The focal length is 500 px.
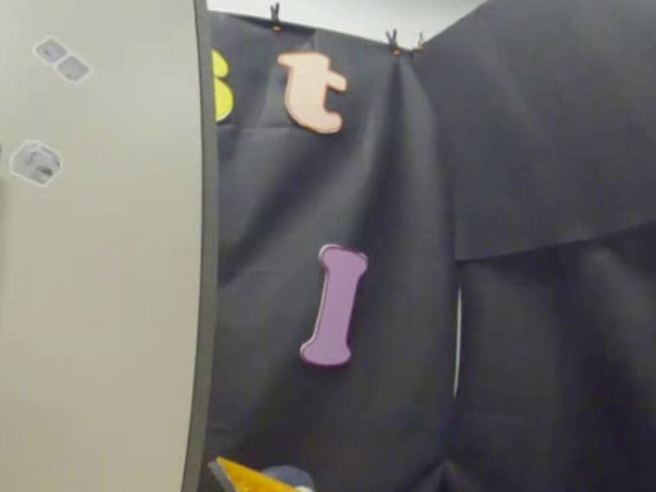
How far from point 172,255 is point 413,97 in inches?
44.67

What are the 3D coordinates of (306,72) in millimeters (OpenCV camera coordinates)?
(-16, -528, 1274)

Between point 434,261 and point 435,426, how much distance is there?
47.9cm

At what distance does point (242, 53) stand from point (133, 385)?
1.09 metres

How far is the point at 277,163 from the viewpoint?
1.17 meters

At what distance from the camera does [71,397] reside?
364 millimetres

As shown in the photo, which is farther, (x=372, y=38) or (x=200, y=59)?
(x=372, y=38)

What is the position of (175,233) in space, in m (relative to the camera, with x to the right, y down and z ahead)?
(-0.148, -0.014, 0.453)

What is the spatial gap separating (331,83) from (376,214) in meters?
0.42

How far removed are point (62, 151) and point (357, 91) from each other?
41.60 inches

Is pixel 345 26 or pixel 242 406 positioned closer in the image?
pixel 242 406

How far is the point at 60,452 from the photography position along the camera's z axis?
0.35 metres

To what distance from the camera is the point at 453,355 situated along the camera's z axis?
1262 mm

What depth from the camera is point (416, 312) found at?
123.9 cm

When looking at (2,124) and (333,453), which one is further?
(333,453)

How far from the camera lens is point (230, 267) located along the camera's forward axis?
106.4 cm

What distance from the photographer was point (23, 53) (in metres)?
0.39

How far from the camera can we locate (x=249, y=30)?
1240 mm

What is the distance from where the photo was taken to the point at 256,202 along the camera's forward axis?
112.0 cm

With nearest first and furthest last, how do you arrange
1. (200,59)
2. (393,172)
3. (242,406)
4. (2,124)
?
(2,124), (200,59), (242,406), (393,172)

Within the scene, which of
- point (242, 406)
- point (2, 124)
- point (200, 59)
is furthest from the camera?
point (242, 406)

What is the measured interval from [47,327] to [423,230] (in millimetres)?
1060

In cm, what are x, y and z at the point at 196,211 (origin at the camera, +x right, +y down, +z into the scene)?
(-13.1, -3.9, 47.1)
